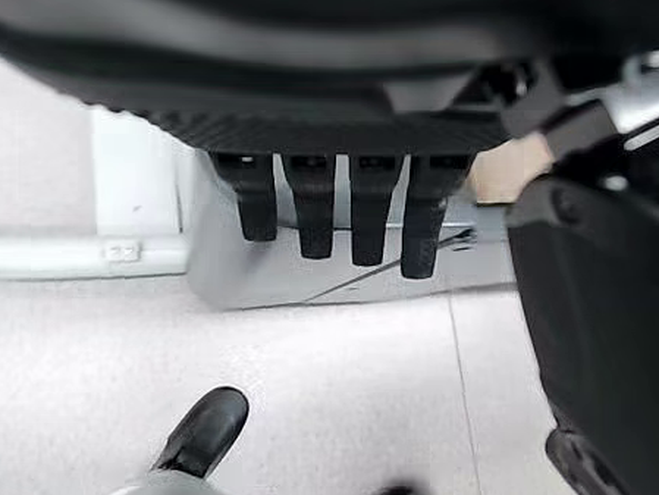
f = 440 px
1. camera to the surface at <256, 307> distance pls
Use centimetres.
That's 59.7 centimetres.
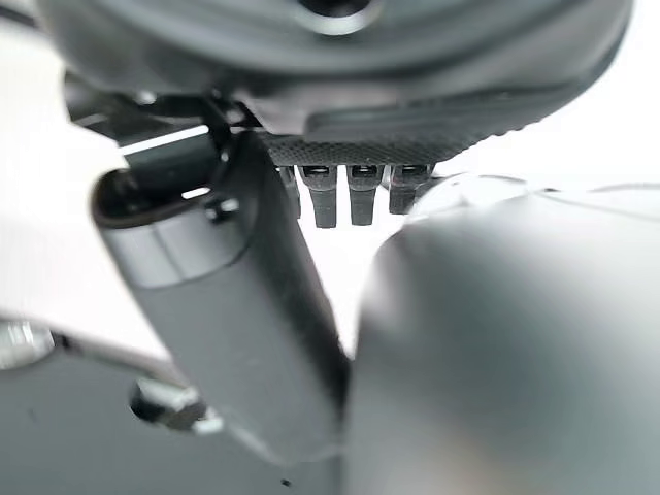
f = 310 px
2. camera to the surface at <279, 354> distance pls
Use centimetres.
That's 7.6 centimetres.
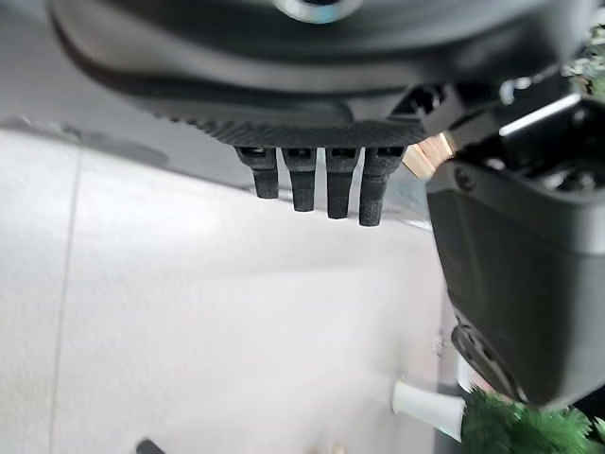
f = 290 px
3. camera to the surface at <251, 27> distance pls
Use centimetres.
That's 4.6 centimetres.
